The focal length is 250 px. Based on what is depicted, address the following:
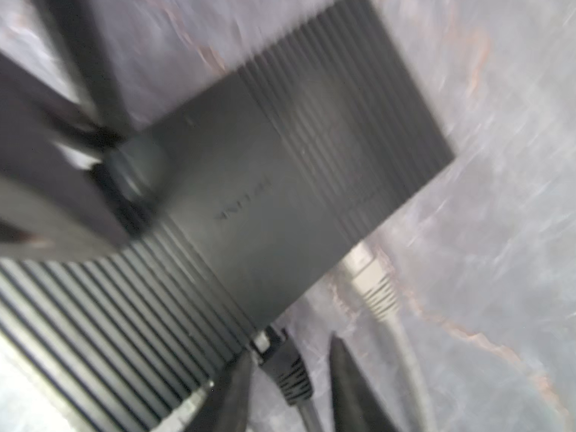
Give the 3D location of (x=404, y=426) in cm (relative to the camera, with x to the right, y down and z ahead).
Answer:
(5.5, 9.2, 12.2)

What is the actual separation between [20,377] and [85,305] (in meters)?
0.051

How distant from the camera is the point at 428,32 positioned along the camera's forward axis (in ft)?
0.376

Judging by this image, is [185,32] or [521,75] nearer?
[185,32]

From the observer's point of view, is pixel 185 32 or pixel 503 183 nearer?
pixel 185 32

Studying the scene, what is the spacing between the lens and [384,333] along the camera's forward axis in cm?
11.7

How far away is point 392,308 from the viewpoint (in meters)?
0.111

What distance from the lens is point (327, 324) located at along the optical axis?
0.364 feet

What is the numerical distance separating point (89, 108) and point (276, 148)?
0.169 ft

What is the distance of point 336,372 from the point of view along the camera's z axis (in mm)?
80

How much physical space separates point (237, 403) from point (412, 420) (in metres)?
0.099

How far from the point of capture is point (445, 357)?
0.125m

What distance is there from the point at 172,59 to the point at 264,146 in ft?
0.170

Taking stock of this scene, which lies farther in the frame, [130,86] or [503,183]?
[503,183]

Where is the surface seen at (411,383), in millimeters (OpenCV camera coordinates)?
(58, 74, 122)

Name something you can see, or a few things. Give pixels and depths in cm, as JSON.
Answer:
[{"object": "black plug", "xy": [285, 368], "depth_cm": 9.1}]

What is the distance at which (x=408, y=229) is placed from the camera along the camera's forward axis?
0.385ft

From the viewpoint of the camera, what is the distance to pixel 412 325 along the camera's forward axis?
0.120 metres
